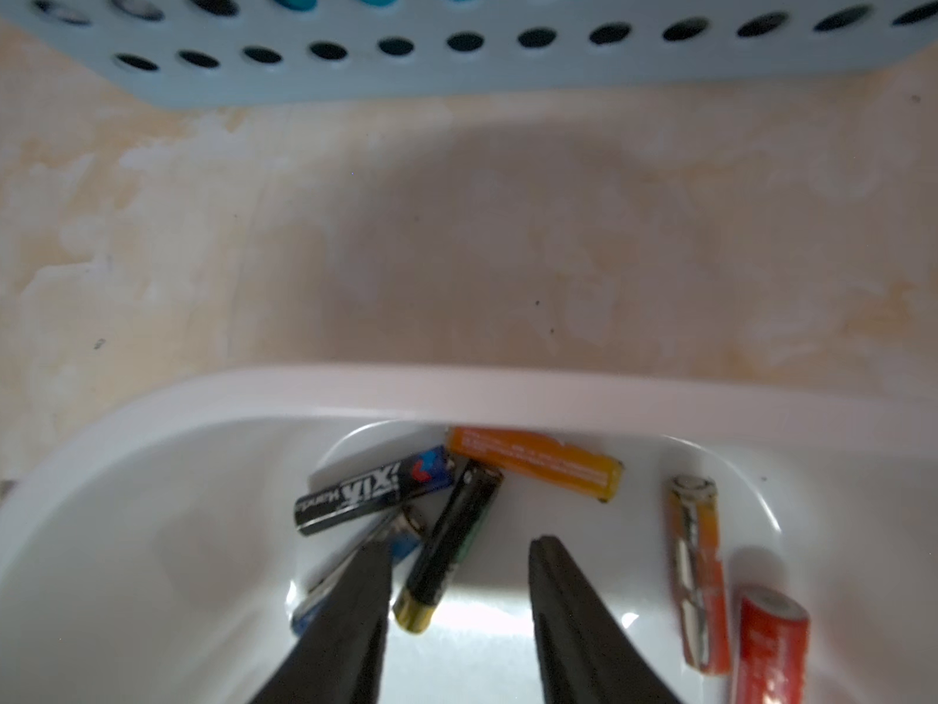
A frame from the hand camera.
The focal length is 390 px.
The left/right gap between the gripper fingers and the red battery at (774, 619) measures 7.3 cm to the right.
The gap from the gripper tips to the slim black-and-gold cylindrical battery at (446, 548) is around 0.6 cm.
